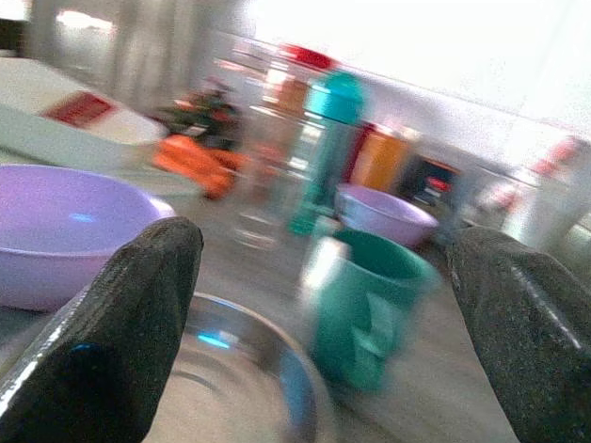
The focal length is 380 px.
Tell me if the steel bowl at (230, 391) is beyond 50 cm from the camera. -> no
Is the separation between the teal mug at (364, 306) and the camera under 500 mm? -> yes
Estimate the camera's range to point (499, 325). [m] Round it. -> 0.08 m
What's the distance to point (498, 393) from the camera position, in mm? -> 77 mm
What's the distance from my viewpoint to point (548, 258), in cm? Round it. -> 7 cm
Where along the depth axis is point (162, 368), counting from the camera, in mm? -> 76 mm
